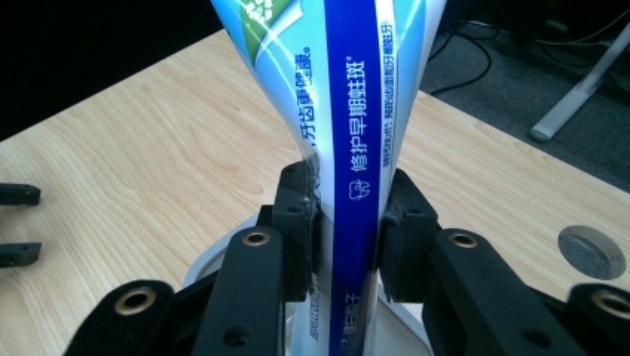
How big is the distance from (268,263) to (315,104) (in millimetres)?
36

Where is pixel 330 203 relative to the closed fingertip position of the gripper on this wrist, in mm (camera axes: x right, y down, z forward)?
(-5, 0, -31)

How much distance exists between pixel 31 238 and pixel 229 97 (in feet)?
0.83

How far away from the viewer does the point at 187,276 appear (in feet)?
0.89

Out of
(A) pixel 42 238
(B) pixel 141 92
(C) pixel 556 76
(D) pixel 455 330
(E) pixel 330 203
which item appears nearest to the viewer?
(D) pixel 455 330

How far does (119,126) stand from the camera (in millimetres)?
395

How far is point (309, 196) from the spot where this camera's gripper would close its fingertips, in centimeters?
3.0

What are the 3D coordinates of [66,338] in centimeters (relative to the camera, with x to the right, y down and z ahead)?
(-19.6, 12.8, 25.4)

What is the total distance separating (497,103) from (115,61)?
4.416 ft

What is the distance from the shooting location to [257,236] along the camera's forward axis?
0.07 metres

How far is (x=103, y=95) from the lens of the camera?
0.43 m

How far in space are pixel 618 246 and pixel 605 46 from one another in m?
1.66

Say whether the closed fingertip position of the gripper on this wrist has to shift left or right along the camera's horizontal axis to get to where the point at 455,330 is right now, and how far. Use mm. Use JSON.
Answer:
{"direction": "right", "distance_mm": 18}

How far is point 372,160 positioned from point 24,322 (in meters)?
0.34

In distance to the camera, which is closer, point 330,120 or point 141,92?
point 330,120

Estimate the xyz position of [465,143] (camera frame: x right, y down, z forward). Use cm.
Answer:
(16.4, -3.8, 34.9)

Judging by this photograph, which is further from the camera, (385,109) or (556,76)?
(556,76)

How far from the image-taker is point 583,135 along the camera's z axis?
120.4 centimetres

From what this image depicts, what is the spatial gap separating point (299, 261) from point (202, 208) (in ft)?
0.86

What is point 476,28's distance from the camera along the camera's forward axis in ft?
5.42

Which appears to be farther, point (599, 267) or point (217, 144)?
point (217, 144)

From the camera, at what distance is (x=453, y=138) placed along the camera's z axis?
35.4 cm

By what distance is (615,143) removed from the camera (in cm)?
117.4

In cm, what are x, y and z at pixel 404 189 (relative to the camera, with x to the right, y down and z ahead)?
(2.4, 0.3, 8.7)

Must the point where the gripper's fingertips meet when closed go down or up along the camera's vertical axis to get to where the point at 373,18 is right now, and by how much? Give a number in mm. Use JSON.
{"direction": "up", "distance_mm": 40}

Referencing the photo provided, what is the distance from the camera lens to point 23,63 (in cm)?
54.0

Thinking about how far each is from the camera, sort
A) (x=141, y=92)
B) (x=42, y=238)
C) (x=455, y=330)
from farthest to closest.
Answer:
1. (x=141, y=92)
2. (x=42, y=238)
3. (x=455, y=330)
